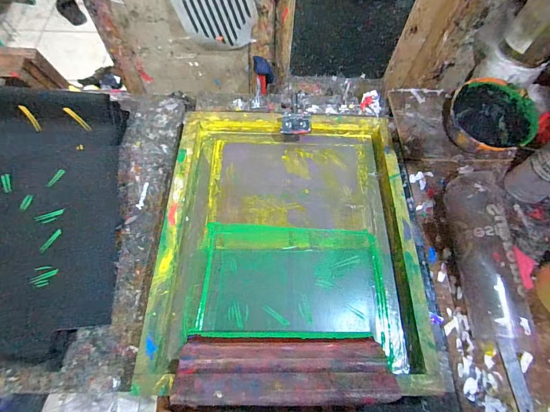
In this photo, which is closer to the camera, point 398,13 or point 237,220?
point 237,220

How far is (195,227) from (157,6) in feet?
1.571

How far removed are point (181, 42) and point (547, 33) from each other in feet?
2.447

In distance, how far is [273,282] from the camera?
54.9 cm

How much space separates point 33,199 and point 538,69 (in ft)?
3.466

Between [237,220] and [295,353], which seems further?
[237,220]

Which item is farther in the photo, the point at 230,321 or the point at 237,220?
the point at 237,220

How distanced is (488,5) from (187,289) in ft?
2.767

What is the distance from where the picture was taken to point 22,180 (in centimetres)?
62.7

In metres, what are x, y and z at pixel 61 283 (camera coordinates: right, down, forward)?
(-0.377, 0.137, 0.540)

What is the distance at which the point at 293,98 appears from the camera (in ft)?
2.358

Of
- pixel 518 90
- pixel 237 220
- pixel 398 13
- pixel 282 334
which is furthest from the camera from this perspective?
pixel 398 13

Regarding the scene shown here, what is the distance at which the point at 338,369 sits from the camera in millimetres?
436

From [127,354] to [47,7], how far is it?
257.2 cm

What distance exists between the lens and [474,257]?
0.545 metres

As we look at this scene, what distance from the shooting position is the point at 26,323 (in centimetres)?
51.4

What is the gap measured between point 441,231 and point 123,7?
818 millimetres

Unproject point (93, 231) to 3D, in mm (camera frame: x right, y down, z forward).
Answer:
(-351, 50, 598)

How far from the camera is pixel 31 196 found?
0.602 meters

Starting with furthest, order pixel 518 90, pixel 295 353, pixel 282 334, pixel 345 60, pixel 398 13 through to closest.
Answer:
pixel 345 60 > pixel 398 13 > pixel 518 90 > pixel 282 334 > pixel 295 353

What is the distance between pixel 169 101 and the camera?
2.528 feet

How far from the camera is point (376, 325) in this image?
0.522 metres

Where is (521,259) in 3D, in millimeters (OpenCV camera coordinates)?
(480, 105, 599)
